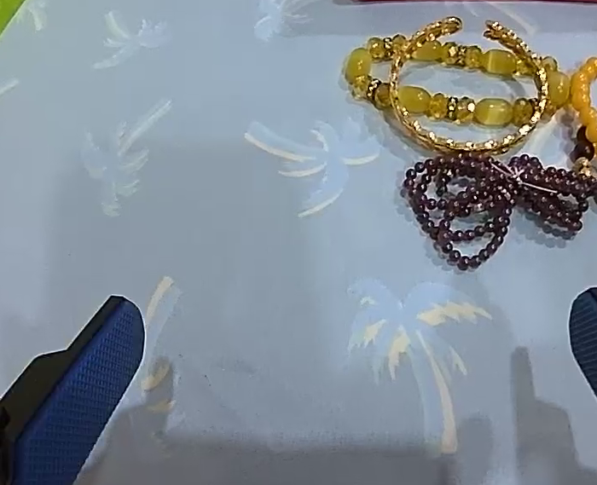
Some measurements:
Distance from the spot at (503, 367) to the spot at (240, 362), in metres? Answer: My estimate is 0.077 m.
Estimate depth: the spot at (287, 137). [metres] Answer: Its depth is about 0.194 m.
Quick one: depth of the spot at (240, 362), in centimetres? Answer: Depth: 15.7 cm.
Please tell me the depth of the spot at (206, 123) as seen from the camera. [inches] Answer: About 8.0 in from the camera.
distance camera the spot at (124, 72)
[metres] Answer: Depth: 0.227 m.
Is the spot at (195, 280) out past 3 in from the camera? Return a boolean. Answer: True
